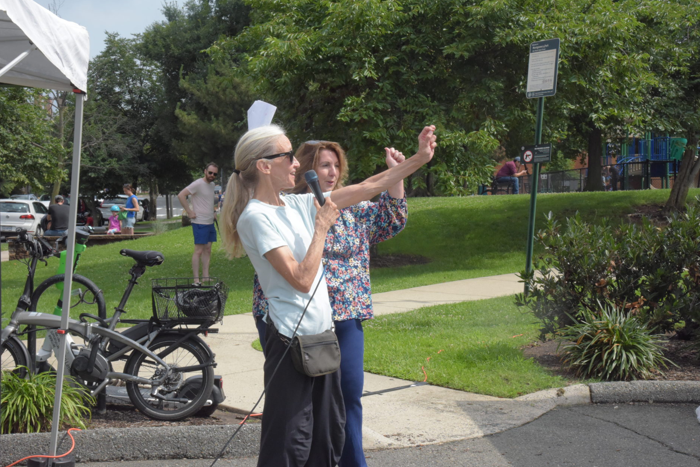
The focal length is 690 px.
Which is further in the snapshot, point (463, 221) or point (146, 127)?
point (146, 127)

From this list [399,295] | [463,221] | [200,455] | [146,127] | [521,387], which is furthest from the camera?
[146,127]

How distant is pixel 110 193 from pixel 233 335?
35.0 metres

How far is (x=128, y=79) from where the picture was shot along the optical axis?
39315mm

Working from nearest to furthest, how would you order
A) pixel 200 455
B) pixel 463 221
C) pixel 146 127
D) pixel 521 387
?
pixel 200 455 < pixel 521 387 < pixel 463 221 < pixel 146 127

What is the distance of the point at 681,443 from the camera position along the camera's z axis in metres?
4.44

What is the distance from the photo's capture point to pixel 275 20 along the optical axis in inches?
510

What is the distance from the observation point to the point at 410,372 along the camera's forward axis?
586 cm

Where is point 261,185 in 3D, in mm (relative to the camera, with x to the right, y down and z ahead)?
(-378, -206, 2931)

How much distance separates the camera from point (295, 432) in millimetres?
2712

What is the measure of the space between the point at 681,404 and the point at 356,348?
3268 mm

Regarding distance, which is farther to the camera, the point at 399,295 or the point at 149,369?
the point at 399,295

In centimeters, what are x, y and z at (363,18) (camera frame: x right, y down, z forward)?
(23, -356, 1139)

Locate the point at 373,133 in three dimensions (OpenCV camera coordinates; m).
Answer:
(0.39, -1.66, 11.44)

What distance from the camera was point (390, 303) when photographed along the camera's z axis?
950cm

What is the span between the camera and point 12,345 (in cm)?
504

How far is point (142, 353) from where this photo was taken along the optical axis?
15.9ft

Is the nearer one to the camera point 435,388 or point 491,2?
point 435,388

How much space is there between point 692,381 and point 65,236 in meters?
5.95

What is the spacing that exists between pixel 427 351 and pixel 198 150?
27.6 meters

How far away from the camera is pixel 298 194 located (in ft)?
10.7

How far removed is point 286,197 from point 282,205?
80mm

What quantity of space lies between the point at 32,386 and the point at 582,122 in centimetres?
1689
